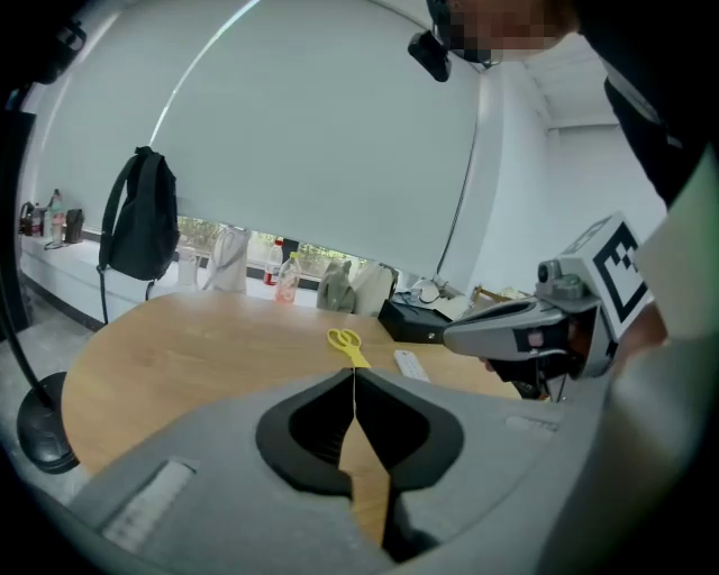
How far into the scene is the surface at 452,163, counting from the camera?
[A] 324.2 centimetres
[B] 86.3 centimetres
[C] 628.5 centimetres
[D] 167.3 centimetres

[B] 86.3 centimetres

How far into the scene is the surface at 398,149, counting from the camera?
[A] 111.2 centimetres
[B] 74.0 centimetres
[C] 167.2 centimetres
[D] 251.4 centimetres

[B] 74.0 centimetres

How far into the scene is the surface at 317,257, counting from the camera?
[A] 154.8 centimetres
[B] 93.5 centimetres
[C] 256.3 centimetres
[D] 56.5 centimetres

[B] 93.5 centimetres

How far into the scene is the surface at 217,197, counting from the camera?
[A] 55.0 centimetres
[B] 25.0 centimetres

[A] 55.0 centimetres

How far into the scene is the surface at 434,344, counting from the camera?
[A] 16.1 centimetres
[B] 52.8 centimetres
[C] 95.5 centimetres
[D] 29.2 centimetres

[B] 52.8 centimetres

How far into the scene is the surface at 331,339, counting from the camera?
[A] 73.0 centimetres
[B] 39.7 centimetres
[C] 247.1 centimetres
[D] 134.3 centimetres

[B] 39.7 centimetres

